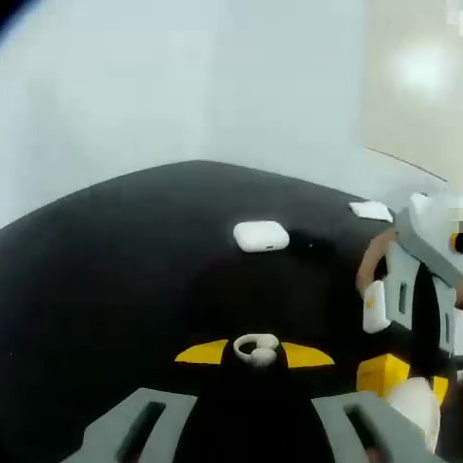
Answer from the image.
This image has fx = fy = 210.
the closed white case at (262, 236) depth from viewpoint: 22.2 cm
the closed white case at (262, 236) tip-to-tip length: 5.9 cm
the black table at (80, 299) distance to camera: 12.6 cm
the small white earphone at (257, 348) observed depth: 11.4 cm
